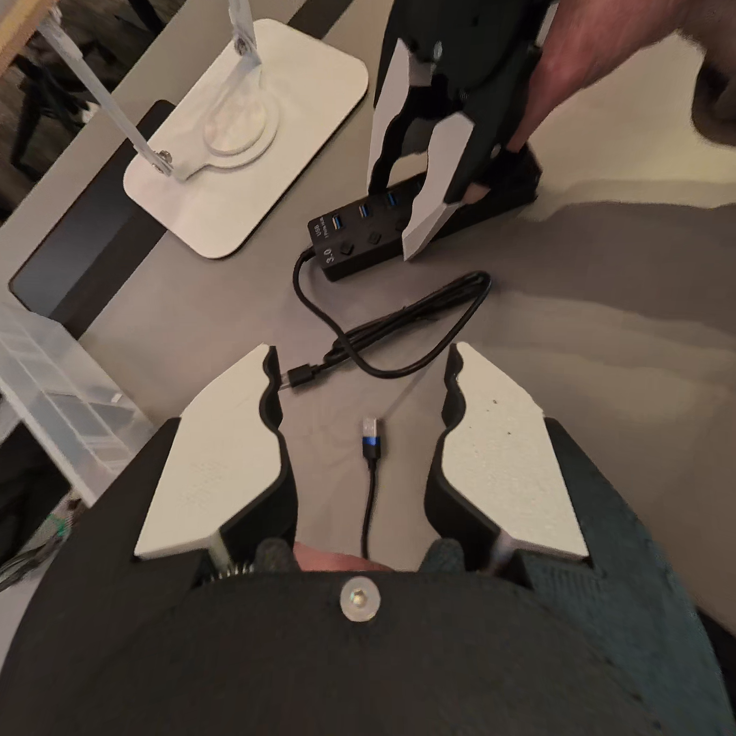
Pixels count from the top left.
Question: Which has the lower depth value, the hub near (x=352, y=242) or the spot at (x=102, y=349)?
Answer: The hub near (x=352, y=242), by the look of it.

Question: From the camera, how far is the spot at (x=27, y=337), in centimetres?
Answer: That's 24.3 cm.

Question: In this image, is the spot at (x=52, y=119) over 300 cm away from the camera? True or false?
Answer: False

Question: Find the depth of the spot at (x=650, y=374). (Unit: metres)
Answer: Looks like 0.217 m.

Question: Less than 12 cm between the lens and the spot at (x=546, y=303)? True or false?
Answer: False

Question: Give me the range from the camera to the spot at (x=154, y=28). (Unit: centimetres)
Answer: Close to 140.2 cm.

